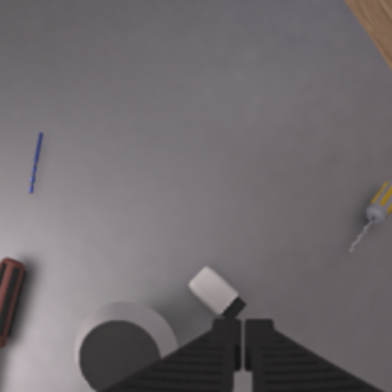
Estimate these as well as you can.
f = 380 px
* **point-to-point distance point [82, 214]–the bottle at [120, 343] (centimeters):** 18.2
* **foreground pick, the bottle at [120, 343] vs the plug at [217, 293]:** bottle
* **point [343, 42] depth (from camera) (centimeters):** 40.8
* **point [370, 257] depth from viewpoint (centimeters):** 31.5
